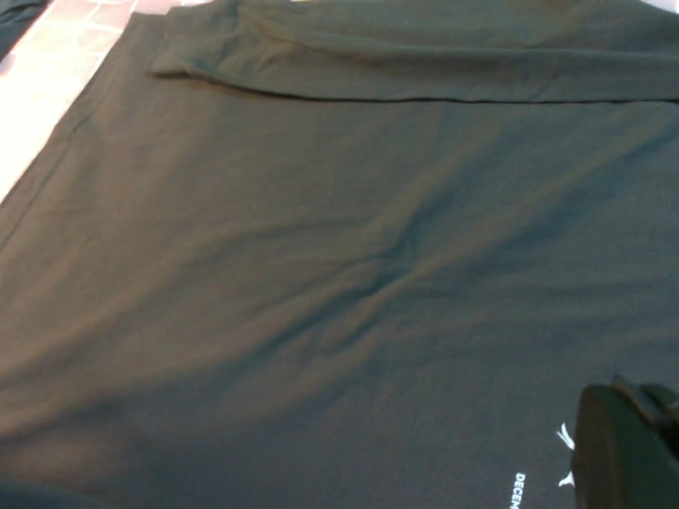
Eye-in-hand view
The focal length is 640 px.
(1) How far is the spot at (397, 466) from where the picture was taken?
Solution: 33.2 cm.
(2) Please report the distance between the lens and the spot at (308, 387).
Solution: 36.7 cm.
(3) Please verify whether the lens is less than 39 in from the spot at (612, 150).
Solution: Yes.
